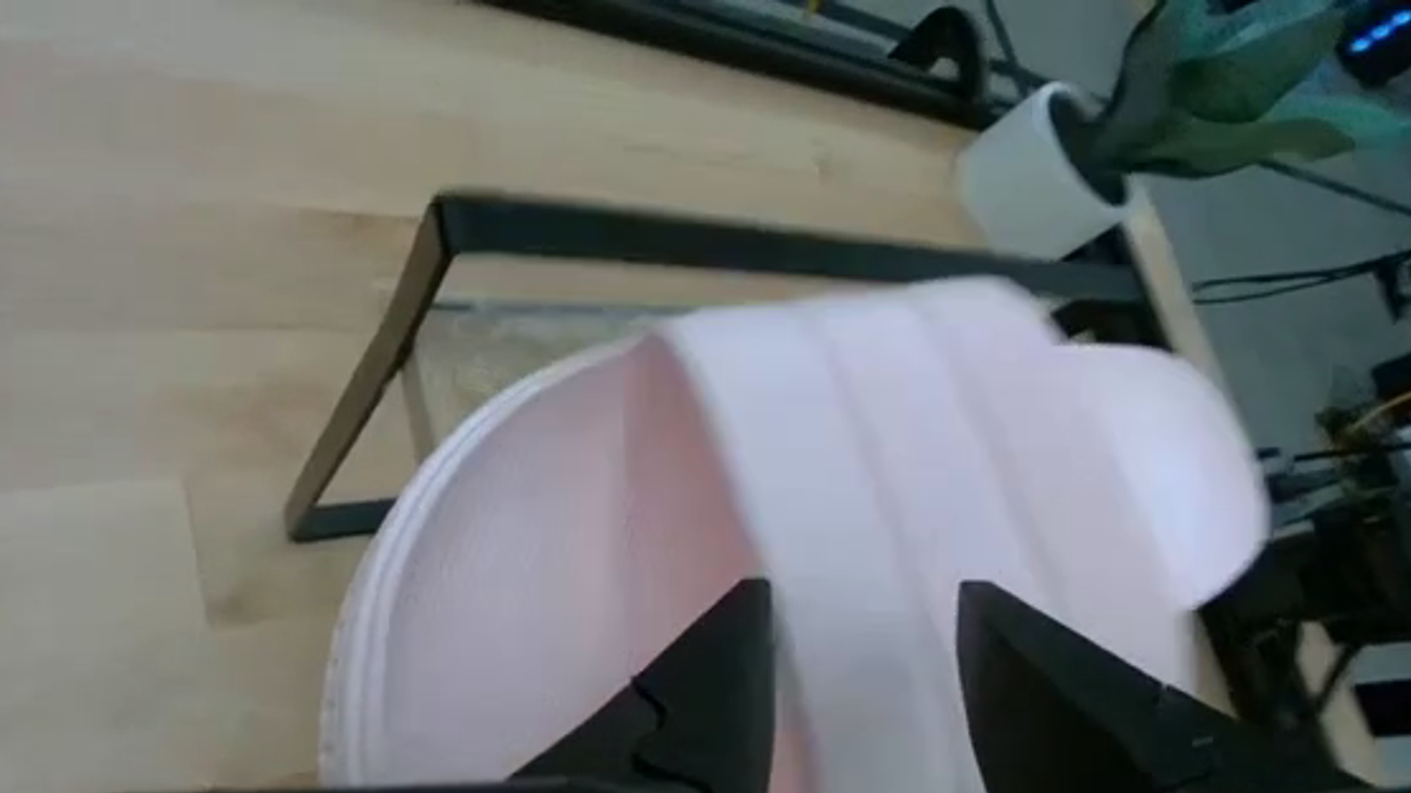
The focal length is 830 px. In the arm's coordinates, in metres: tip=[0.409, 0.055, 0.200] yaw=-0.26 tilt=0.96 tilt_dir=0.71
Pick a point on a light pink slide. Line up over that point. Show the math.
Light pink slide: pixel (812, 484)
Where the gripper would land: (848, 613)
Offset right in the picture: about -0.005 m
Offset up in the picture: about 0.018 m
Picture right, in the arm's axes = (cos(yaw), sin(yaw)) = (cos(-0.26), sin(-0.26)) = (0.966, -0.257)
Picture up, in the arm's axes = (-sin(yaw), cos(yaw)) = (0.257, 0.966)
Move = offset right * picture right + offset up * picture up = -0.005 * (0.966, -0.257) + 0.018 * (0.257, 0.966) = (0.000, 0.019) m
Goal = tip + move = (0.409, 0.055) + (0.000, 0.019) = (0.409, 0.074) m
Length of the move = sqrt(0.000^2 + 0.019^2) = 0.019 m
Lined up already (within 0.02 m)? 0.019 < 0.02, so yes
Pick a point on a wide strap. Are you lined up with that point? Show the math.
Wide strap: pixel (860, 458)
Where the gripper would land: (848, 613)
Offset right in the picture: about 0.003 m
Offset up in the picture: about 0.024 m
Picture right, in the arm's axes = (cos(yaw), sin(yaw)) = (cos(-0.26), sin(-0.26)) = (0.966, -0.257)
Picture up, in the arm's axes = (-sin(yaw), cos(yaw)) = (0.257, 0.966)
Move = offset right * picture right + offset up * picture up = 0.003 * (0.966, -0.257) + 0.024 * (0.257, 0.966) = (0.009, 0.022) m
Goal = tip + move = (0.409, 0.055) + (0.009, 0.022) = (0.418, 0.077) m
Length of the move = sqrt(0.009^2 + 0.022^2) = 0.024 m
Lined up (within 0.02 m)? 0.024 >= 0.02, so no
